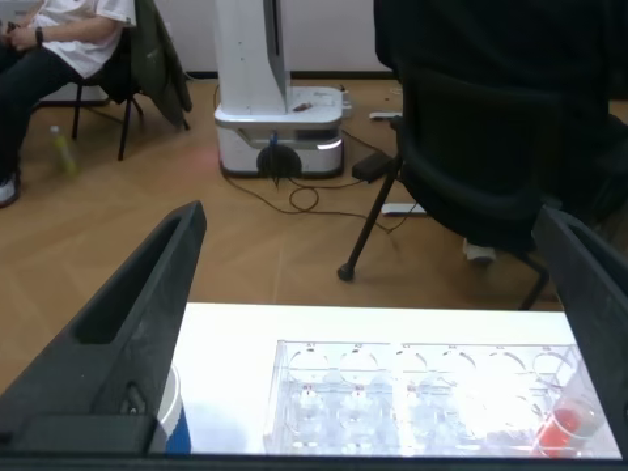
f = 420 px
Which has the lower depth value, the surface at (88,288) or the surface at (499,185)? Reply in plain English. The surface at (499,185) is closer to the camera.
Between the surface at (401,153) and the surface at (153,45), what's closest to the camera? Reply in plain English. The surface at (401,153) is the nearer one.
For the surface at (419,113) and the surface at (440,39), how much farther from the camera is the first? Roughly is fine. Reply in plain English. Close to 22cm.
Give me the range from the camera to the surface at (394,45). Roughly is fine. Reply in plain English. The surface at (394,45) sits about 93cm away.
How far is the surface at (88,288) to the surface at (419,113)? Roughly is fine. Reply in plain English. They're about 122cm apart.
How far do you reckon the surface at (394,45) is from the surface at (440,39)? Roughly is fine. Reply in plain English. Roughly 13cm in a straight line.
